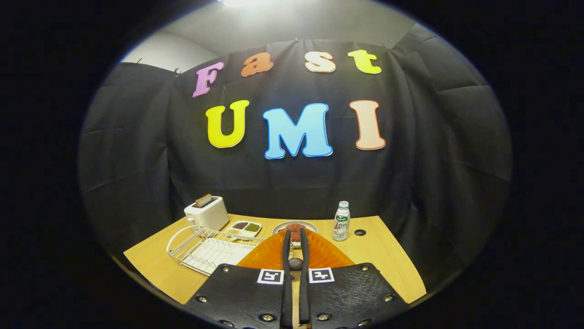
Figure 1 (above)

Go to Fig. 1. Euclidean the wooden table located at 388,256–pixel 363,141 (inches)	23.7
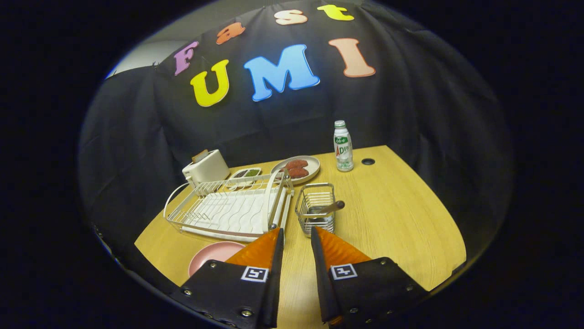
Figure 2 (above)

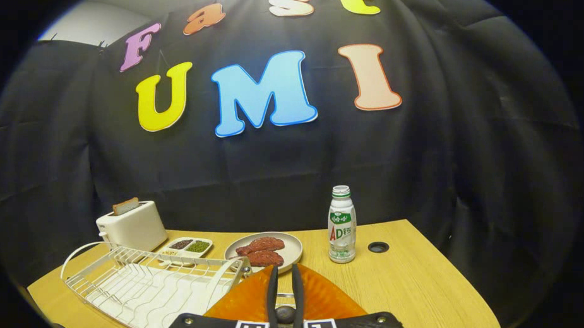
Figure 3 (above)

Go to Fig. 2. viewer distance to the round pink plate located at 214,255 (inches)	10.4
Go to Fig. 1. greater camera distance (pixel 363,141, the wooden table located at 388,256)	pixel 363,141
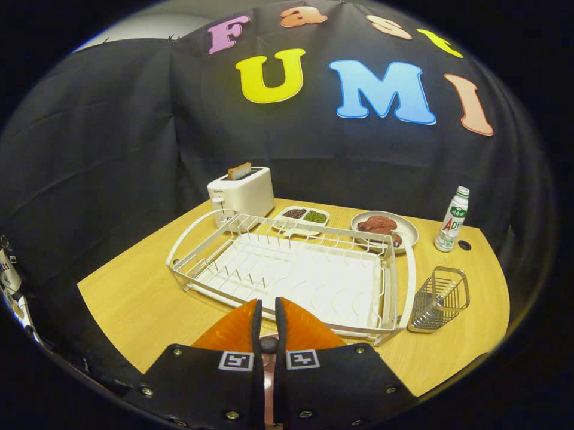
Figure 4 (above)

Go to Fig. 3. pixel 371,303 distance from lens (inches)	9.9
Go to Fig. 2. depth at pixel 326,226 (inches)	10.7
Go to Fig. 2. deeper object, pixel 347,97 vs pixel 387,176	pixel 347,97
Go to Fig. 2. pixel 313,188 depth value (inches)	18.6
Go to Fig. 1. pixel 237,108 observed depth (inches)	29.5
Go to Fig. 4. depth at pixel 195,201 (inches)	38.2
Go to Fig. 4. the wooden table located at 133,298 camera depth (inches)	11.6
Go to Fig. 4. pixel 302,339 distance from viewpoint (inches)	3.2
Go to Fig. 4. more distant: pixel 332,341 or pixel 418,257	pixel 418,257
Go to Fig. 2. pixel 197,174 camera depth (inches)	21.3
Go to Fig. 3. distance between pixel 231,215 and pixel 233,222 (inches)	1.3
